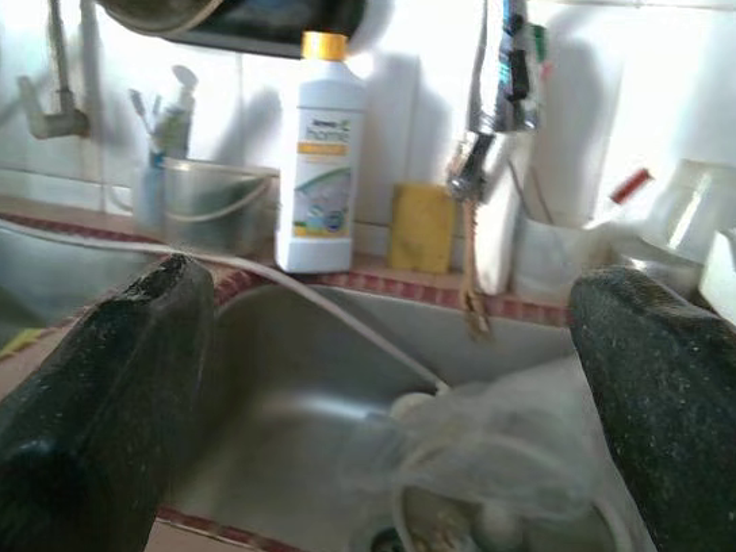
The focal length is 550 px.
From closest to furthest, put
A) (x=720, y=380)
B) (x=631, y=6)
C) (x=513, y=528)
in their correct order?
(x=720, y=380) < (x=513, y=528) < (x=631, y=6)

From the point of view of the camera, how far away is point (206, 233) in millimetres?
525

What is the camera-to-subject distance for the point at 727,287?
0.428 m

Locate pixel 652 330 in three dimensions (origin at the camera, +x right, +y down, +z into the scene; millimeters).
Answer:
(40, 8, 78)

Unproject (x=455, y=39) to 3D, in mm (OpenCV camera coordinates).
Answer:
(86, -233, 530)

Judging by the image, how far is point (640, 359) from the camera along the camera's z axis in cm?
8.1

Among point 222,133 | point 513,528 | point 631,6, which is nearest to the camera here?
point 513,528

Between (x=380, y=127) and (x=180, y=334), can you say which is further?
(x=380, y=127)

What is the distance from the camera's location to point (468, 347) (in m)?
0.539

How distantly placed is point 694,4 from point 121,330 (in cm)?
58.0

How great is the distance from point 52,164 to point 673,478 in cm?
76.9

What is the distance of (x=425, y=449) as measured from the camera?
1.501 feet

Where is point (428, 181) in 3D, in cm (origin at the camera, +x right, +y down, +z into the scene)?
(6.3, -10.1, 58.1)

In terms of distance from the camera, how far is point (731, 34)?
48.5 cm

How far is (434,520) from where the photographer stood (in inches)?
17.63

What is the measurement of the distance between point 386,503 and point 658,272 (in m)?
0.309

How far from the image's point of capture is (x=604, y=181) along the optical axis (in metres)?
0.543

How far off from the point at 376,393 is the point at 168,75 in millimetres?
383

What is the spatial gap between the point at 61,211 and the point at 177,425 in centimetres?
69.6

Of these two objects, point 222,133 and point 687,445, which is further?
point 222,133

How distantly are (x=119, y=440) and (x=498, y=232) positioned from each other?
482mm

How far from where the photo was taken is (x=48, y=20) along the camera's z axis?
58.0cm

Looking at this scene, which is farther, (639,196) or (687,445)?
(639,196)
